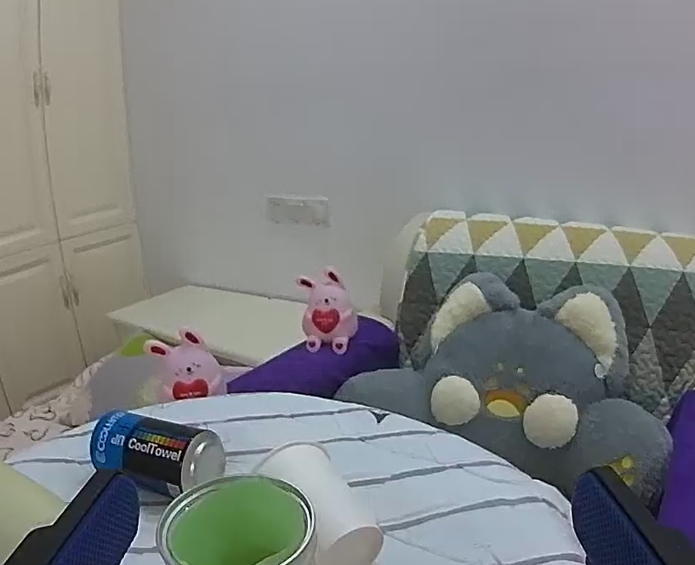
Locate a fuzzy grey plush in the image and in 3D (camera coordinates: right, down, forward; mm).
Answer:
(520, 389), at (294, 179, 848)

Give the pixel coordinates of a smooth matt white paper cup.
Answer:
(327, 510)

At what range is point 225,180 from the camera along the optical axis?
177.0 cm

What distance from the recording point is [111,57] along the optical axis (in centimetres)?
194.1

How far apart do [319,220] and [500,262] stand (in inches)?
26.29

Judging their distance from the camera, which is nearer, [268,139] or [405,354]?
[405,354]

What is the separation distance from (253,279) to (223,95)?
64.7cm

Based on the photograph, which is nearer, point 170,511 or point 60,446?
point 170,511

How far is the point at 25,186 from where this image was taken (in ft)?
5.679

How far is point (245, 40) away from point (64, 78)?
84.1 centimetres

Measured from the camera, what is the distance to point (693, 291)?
0.812m

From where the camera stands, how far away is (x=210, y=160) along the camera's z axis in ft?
5.874

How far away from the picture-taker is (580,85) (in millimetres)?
1019

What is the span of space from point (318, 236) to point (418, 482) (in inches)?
47.96

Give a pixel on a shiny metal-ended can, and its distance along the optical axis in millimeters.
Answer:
(159, 452), 387 millimeters

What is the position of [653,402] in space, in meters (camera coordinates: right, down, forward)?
(0.554, 0.207, 0.815)

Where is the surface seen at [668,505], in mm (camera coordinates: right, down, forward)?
(408, 276, 531)

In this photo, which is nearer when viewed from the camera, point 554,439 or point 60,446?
point 60,446

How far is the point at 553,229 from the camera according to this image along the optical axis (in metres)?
1.055

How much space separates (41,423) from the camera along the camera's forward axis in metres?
1.342
